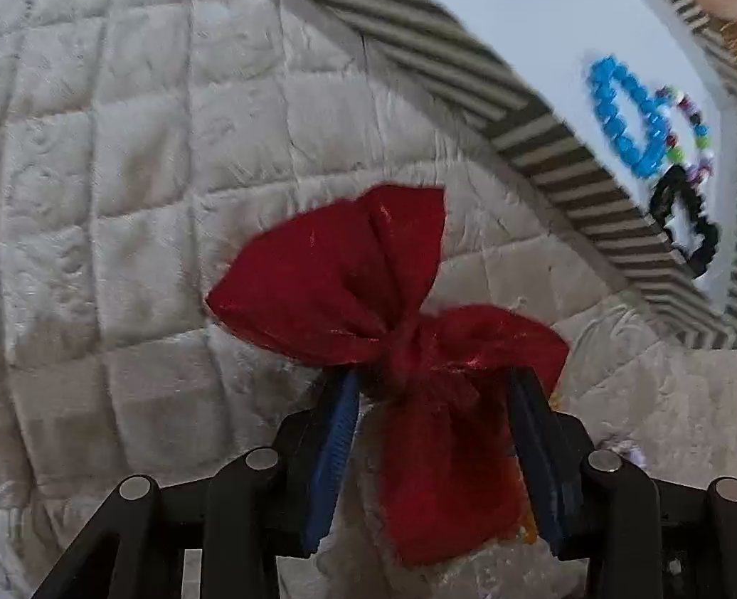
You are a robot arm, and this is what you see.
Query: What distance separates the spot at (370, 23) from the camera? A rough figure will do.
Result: 13 cm
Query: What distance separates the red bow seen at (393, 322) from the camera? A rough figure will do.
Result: 12 cm
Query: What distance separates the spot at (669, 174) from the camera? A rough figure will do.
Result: 18 cm
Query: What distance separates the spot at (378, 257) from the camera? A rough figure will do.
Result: 12 cm
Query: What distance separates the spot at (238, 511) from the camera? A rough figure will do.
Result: 7 cm
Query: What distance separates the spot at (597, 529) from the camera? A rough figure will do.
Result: 6 cm
